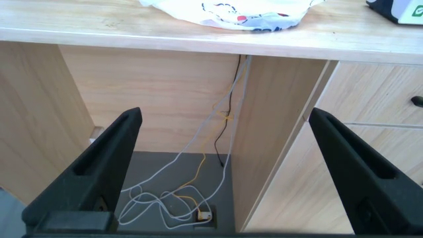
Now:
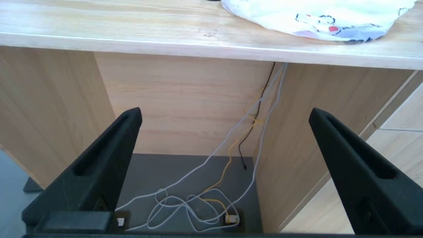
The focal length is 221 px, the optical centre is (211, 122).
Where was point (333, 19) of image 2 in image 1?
[232, 7]
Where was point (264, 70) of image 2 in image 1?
[231, 64]
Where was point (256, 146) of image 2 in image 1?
[232, 143]
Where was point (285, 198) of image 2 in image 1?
[249, 193]
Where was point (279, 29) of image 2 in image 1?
[188, 19]
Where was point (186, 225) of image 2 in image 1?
[158, 222]
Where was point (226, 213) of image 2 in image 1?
[198, 210]
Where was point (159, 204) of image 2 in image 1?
[133, 200]
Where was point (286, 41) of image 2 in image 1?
[188, 30]
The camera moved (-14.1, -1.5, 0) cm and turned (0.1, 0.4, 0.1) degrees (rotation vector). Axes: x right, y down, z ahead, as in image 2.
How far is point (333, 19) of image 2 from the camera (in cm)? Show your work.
Same point in image 1: (232, 7)
Lens distortion: small
With the camera's turn undone = (232, 7) rotated by (-0.1, -0.4, -0.1) degrees = (230, 8)
Shift in x = 230 - 333 = -103 px
Pixels from centre = 230 - 211 = 19 px
Depth = (focal length × move right - pixels from centre × move ahead) / shift = (221 × (-14.1) - 19 × 0) / (-103) = (-3116.1 - 0) / (-103) = -3116.1 / (-103) = 30.3 cm
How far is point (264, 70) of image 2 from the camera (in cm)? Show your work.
Same point in image 1: (231, 64)
Lens distortion: small
With the camera's turn undone = (231, 64) rotated by (-0.1, -0.4, -0.1) degrees = (229, 64)
Shift in x = 229 - 264 = -35 px
Pixels from centre = 229 - 211 = 18 px
Depth = (focal length × move right - pixels from centre × move ahead) / shift = (221 × (-14.1) - 18 × 0) / (-35) = (-3116.1 - 0) / (-35) = -3116.1 / (-35) = 89.0 cm
